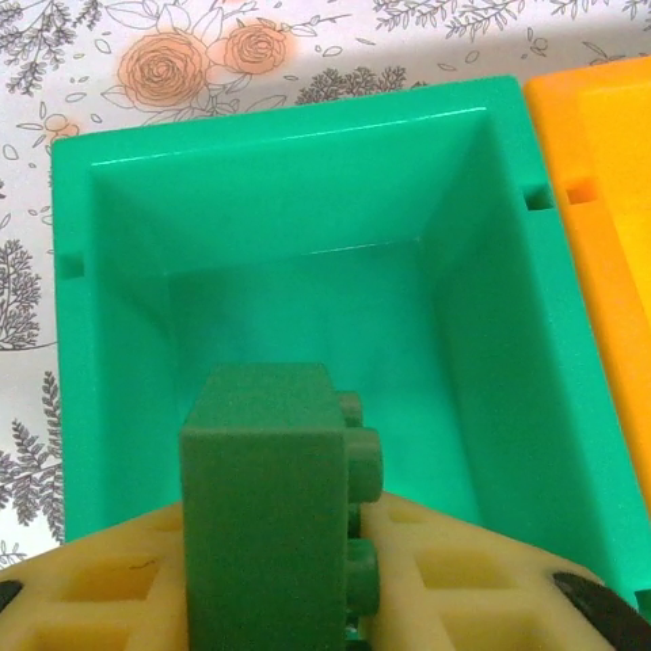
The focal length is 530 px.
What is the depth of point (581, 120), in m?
0.13
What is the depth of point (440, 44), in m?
0.23
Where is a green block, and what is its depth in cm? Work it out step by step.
Pixel: (275, 467)
Endpoints: (183, 507), (349, 507)
Apparent size = 349 - 183 = 166 px
True size ≈ 2.0 cm
Distance from the camera = focal length * true size / apparent size = 530 * 2.0 / 166 = 6.4 cm
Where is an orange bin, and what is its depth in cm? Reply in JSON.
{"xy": [619, 125], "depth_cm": 14.1}
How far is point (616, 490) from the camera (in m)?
0.11
